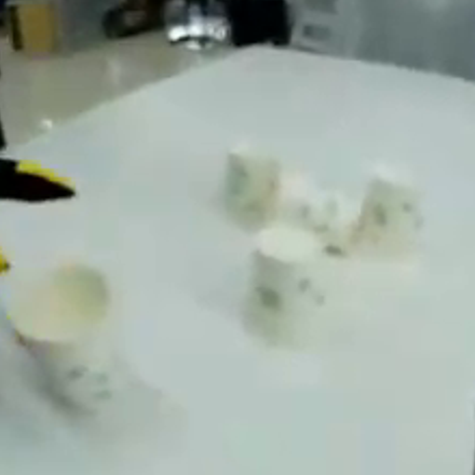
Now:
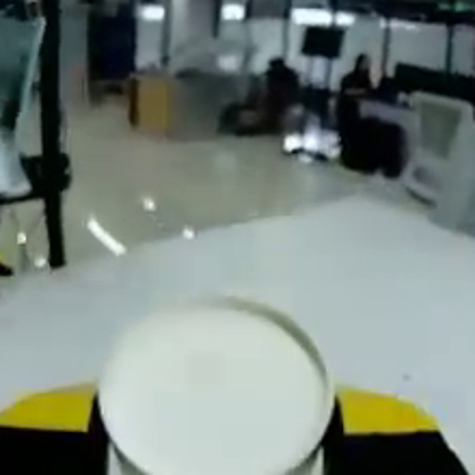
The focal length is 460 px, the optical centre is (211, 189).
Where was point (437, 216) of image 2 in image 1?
[335, 53]
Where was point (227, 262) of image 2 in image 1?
[158, 110]
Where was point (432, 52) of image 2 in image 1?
out of view
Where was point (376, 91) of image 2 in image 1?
out of view
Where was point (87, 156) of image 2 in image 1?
out of view
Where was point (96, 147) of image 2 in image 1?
out of view
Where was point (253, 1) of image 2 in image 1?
out of view
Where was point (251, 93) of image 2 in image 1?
out of view
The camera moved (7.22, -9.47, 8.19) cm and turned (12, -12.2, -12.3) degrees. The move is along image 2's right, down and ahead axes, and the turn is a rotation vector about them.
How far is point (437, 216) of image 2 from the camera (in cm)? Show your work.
In image 1: (335, 53)
Lens distortion: too large to triangulate
Depth ≈ 106.7 cm
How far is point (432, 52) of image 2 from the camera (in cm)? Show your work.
In image 1: out of view, so can't triangulate
Depth ≈ 467.2 cm
